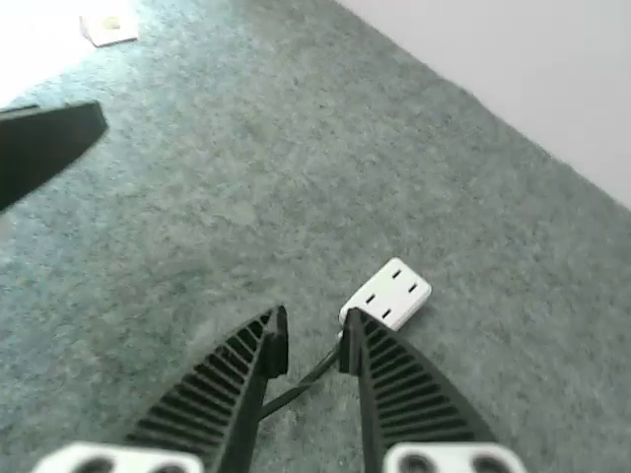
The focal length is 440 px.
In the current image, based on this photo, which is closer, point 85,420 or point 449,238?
point 85,420

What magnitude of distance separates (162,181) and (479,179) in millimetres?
238

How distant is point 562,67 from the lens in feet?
1.11

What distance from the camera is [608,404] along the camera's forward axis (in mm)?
263

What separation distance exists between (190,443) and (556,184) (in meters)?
0.36

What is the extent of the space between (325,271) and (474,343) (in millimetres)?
101

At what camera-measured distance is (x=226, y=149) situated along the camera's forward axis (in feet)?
1.08

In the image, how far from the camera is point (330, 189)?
0.32 m

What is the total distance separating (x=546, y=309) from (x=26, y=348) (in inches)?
12.13

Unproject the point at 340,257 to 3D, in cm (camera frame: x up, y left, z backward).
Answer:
(-1.4, -1.0, -29.2)

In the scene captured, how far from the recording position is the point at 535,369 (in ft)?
0.88

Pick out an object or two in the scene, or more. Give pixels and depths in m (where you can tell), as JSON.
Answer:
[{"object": "white outlet socket", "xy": [386, 292], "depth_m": 0.261}, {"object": "black cord", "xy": [301, 385]}]

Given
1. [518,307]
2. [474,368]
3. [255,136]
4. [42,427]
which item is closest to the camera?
[42,427]

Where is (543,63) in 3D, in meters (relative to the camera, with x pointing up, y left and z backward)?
(0.136, -0.171, -0.349)

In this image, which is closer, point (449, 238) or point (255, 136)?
point (449, 238)

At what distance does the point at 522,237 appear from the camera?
32.5 cm

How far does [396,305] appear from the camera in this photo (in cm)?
25.6

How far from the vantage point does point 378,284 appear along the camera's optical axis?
0.863 ft
